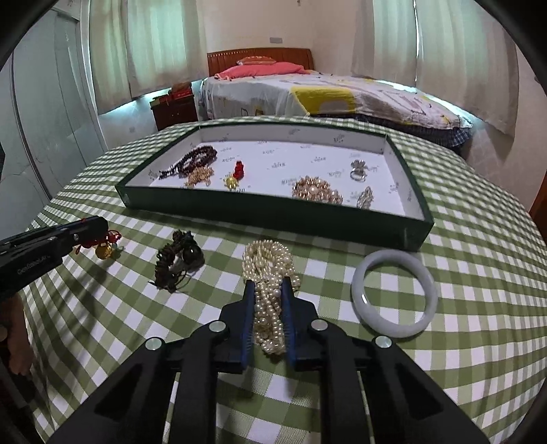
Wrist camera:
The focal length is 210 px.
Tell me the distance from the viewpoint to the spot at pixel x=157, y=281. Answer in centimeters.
Depth: 14.3 cm.
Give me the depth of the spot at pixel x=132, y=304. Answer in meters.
The spot at pixel x=132, y=304 sits about 0.133 m away.
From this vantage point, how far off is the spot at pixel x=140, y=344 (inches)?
Roughly 4.4 in.
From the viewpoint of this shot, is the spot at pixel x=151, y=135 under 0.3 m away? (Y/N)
N
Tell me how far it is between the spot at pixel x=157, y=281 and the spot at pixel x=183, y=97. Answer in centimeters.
Approximately 220.4 cm.
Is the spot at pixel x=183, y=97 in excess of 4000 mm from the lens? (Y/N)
N
